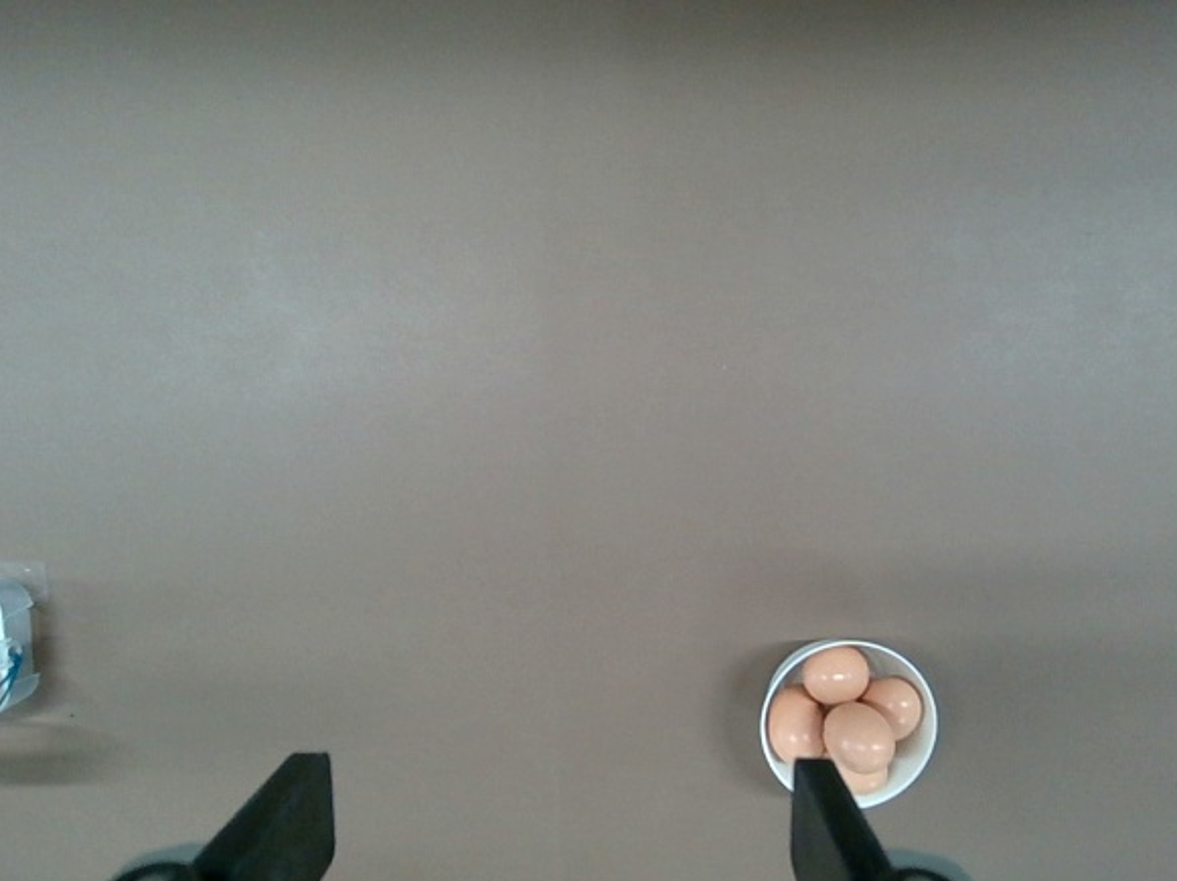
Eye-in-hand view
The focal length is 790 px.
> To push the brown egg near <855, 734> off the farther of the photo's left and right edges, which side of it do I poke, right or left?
right
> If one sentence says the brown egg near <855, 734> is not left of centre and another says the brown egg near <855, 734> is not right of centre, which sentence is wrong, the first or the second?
the second
